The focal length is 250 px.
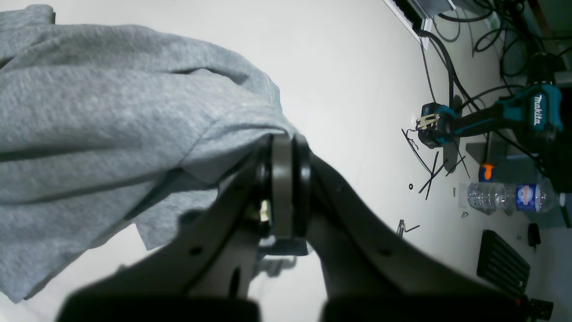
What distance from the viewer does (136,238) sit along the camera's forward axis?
7.73 inches

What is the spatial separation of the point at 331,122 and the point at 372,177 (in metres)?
0.118

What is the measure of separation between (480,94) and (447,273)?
0.778 meters

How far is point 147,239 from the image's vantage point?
197mm

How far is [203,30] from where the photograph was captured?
252mm

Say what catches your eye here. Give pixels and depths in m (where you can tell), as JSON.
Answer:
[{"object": "table", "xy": [348, 67], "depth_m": 0.369}, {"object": "teal cordless drill", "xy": [491, 116], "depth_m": 0.390}, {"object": "water bottle", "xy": [510, 197]}, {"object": "t-shirt", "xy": [89, 111], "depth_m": 0.130}]

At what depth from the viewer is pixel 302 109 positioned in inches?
12.56

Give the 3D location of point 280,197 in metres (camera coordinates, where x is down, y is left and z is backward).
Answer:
(0.013, 0.002, -0.091)

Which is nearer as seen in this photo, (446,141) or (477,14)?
(446,141)

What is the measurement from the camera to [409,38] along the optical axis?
46.3cm

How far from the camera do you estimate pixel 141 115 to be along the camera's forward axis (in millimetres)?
133

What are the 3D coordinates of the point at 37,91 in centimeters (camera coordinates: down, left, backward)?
(-3.8, 13.4, -13.0)

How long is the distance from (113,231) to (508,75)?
1046 mm

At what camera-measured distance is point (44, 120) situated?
0.128 m

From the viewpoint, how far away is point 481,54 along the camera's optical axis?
65.0cm

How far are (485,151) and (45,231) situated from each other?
2.731 ft

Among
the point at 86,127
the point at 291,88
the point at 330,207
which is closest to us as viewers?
the point at 330,207

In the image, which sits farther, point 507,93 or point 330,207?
point 507,93
